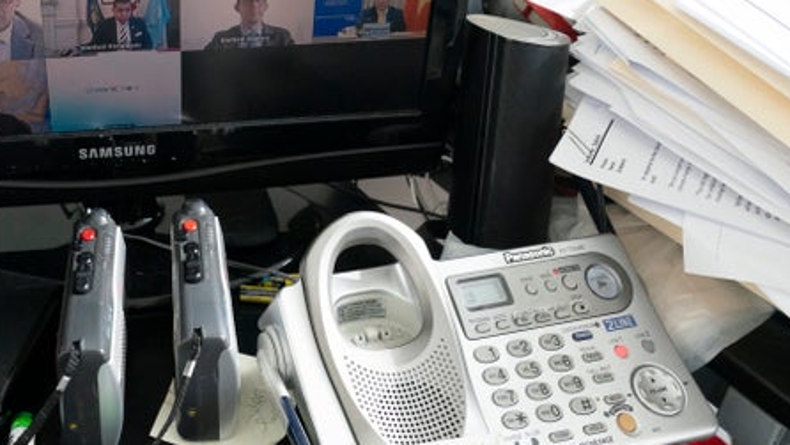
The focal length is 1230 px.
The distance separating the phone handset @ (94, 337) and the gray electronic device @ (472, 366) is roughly 20.4cm.
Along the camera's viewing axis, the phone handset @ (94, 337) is 64.0cm out.
